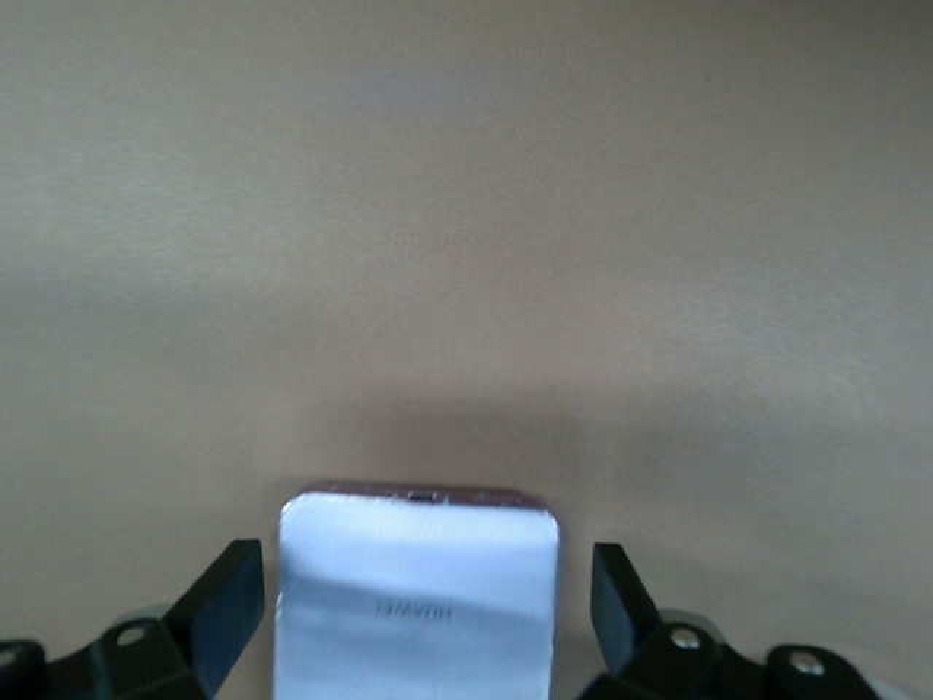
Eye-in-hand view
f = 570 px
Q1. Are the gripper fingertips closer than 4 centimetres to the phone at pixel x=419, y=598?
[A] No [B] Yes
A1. B

